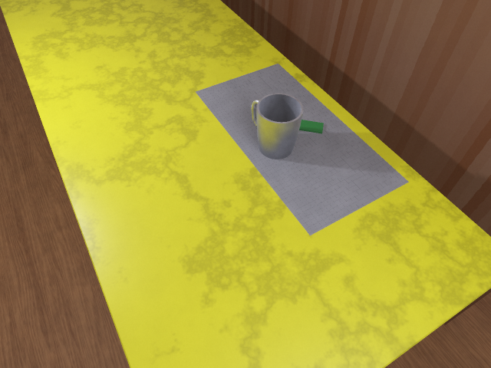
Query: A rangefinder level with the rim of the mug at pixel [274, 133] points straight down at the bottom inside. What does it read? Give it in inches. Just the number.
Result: 4.3
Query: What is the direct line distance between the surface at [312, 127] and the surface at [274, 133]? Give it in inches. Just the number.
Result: 6.5
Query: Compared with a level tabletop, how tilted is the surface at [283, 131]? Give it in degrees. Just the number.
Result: 88
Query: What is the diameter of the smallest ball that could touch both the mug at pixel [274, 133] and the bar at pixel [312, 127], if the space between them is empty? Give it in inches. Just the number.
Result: 1.2
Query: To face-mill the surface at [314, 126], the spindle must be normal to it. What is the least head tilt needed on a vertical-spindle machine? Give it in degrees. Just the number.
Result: 1
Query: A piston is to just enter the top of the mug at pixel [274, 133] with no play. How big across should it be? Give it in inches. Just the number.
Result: 3.4
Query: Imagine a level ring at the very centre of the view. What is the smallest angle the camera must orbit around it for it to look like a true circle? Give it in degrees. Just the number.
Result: 38
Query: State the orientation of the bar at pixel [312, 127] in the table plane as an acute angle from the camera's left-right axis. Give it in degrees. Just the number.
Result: 13
